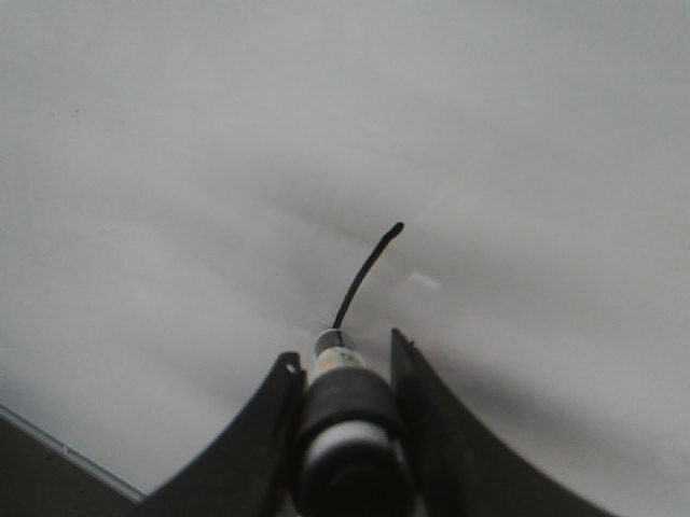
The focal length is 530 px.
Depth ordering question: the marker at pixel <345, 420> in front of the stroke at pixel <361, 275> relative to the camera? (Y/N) Y
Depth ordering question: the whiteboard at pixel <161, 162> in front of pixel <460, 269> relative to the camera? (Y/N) N
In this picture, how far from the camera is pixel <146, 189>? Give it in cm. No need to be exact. 23 cm
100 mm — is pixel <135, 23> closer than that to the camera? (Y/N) N
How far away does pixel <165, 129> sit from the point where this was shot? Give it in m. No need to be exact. 0.21 m
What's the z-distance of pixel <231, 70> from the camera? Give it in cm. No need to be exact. 18 cm
